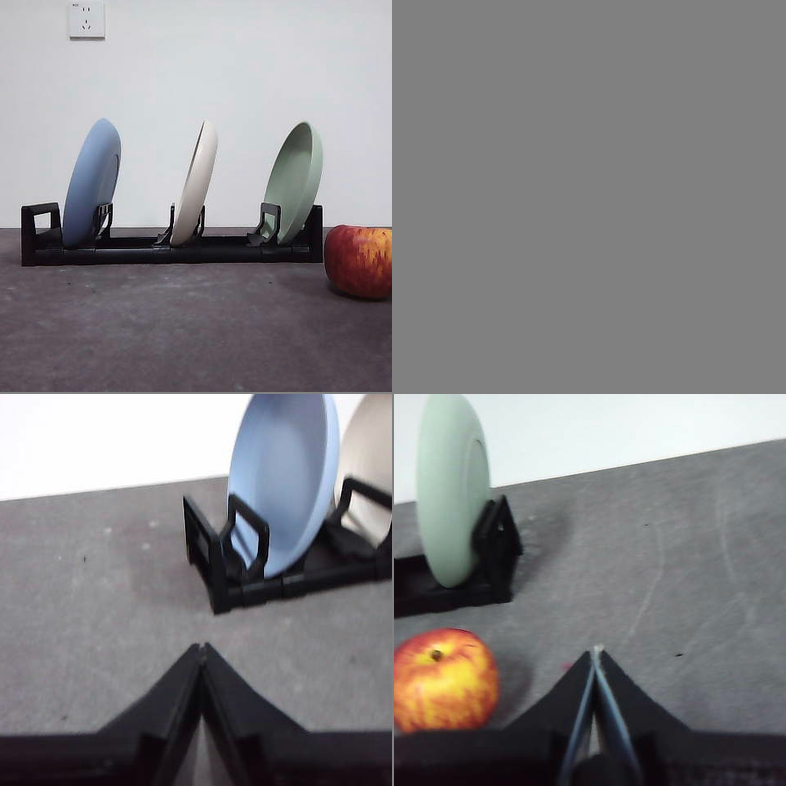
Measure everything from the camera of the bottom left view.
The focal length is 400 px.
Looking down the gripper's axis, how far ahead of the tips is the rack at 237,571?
27.1cm

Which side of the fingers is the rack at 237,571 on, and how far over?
right: 3.7cm

